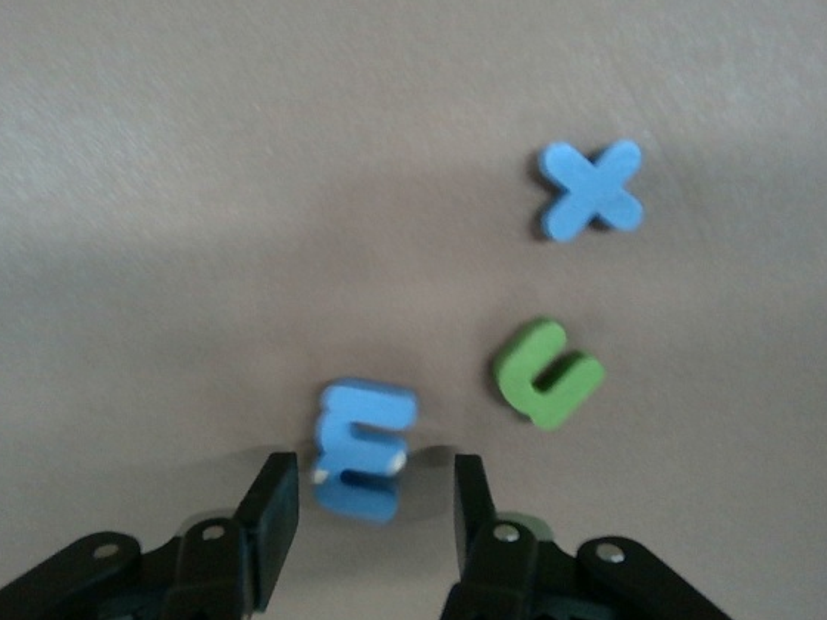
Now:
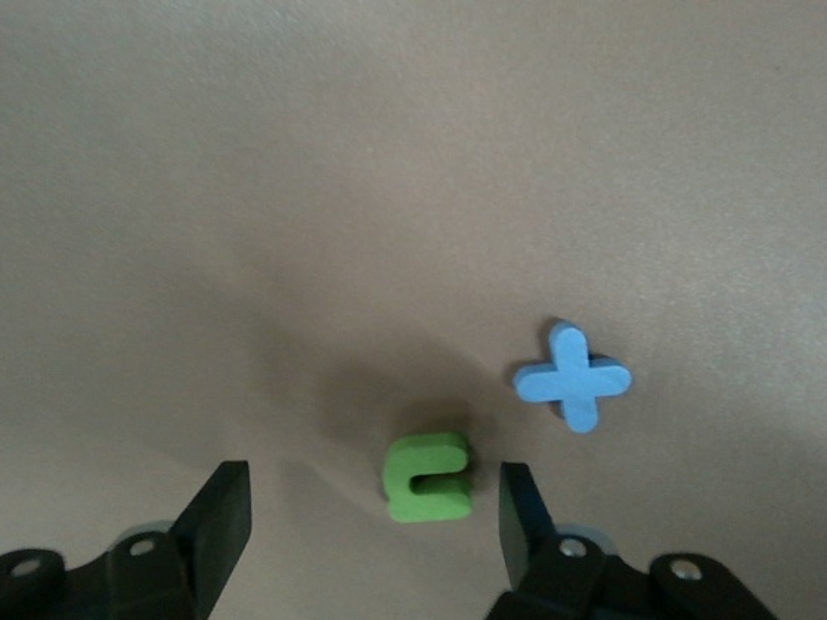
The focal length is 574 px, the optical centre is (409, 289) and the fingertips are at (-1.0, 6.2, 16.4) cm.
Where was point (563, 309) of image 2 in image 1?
[533, 140]
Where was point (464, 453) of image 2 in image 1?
[557, 325]
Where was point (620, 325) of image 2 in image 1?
[592, 112]
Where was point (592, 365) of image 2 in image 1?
[596, 163]
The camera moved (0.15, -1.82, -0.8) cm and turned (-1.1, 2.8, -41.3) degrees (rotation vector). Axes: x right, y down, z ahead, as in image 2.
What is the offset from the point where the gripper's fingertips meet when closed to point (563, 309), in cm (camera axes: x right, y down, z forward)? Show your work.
Same point in image 1: (533, 140)
Lens distortion: small
Corrected for the turn = (533, 140) rotated by (1.1, -2.8, 41.3) degrees = (577, 240)
Parallax in y = 240 - 309 = -69 px
Pixels from centre = 240 - 289 = -49 px
Depth = (focal length · move down - pixels from centre · move ahead) / parallax = (574 · (-1.82) - (-49) · (-0.8)) / (-69) = (-1044.68 - 39.2) / (-69) = -1083.88 / (-69) = 15.7 cm
Right of the camera = (x - centre x) · depth / focal length = (563 - 409) · 15.7 / 574 = 4.2 cm
Down from the camera = (y - centre y) · depth / focal length = (309 - 289) · 15.7 / 574 = 0.5 cm
From the fingertips = (right, down, depth) - fingertips = (4.2, 0.5, 15.7) - (-1.0, 6.2, 16.4) = (5.2, -5.7, -0.7) cm
Between the fingers? no
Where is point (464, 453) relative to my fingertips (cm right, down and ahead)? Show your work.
Same point in image 1: (557, 325)
Lens distortion: small
Corrected for the turn = (557, 325) rotated by (1.1, -2.8, 41.3) degrees = (474, 393)
Parallax in y = 393 - 453 = -60 px
Pixels from centre = 393 - 289 = 104 px
Depth = (focal length · move down - pixels from centre · move ahead) / parallax = (574 · (-1.82) - 104 · (-0.8)) / (-60) = (-1044.68 - (-83.2)) / (-60) = -961.48 / (-60) = 16.0 cm
Right of the camera = (x - centre x) · depth / focal length = (464 - 409) · 16.0 / 574 = 1.5 cm
Down from the camera = (y - centre y) · depth / focal length = (453 - 289) · 16.0 / 574 = 4.6 cm
From the fingertips = (right, down, depth) - fingertips = (1.5, 4.6, 16.0) - (-1.0, 6.2, 16.4) = (2.5, -1.6, -0.4) cm
Between the fingers? maybe
